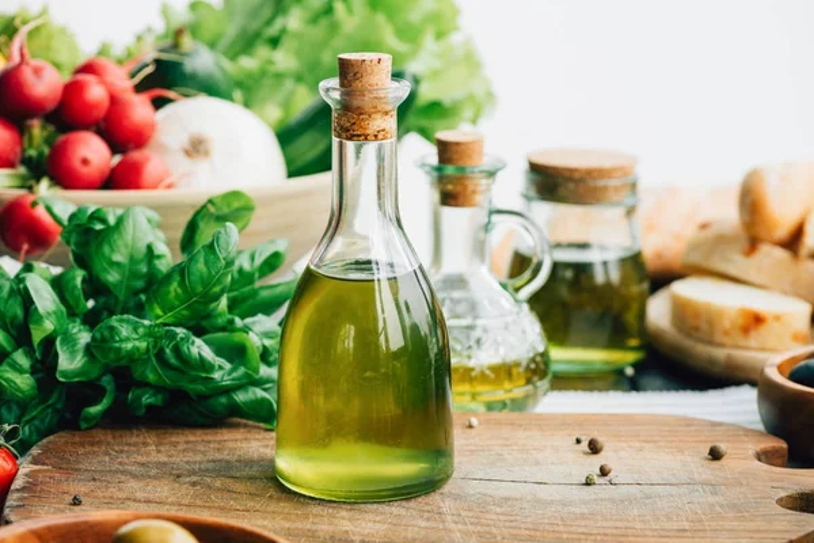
the small glass bottle at (x=365, y=322), width
(in cm) -> ~7.1 cm.
How long is the cork stopper at (x=582, y=175) physically? (in cm) -> ~6.1 cm.
What's your best estimate of how long the white onion is? (in cm) -> ~8.0 cm.
Is the white onion nearer the camera than the small glass bottle at (x=365, y=322), or is it the reverse? -> The small glass bottle.
how long the small glass bottle at (x=365, y=322) in real life
(in cm) -> ~19.8 cm.
the depth at the cork stopper at (x=582, y=175)? (in cm) -> ~104.8 cm.
